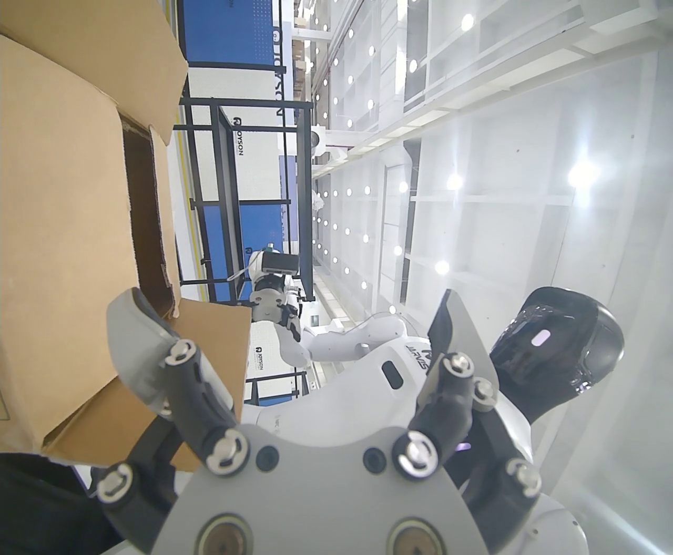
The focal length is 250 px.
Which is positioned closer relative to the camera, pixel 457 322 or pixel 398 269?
pixel 457 322

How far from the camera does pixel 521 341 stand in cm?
47.2

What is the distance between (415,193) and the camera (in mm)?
5112

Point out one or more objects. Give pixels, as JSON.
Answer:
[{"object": "box", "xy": [63, 235]}]

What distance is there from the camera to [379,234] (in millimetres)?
5721

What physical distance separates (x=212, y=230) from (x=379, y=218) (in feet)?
12.475

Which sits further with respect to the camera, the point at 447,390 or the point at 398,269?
the point at 398,269

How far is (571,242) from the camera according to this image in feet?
11.238

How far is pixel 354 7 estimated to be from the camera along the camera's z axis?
4.162 meters

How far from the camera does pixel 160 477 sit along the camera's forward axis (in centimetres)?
6.9

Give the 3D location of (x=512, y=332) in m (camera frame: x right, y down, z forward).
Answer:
(0.391, 0.104, 0.499)

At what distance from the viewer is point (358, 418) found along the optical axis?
40.7 centimetres

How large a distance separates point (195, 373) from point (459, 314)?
0.334ft

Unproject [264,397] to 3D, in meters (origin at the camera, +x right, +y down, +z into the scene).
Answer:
(-0.841, 1.701, 3.695)

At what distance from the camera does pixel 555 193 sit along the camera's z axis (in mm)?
3465

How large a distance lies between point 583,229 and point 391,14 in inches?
184.00

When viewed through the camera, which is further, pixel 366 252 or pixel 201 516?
pixel 366 252

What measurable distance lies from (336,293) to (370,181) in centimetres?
289.4
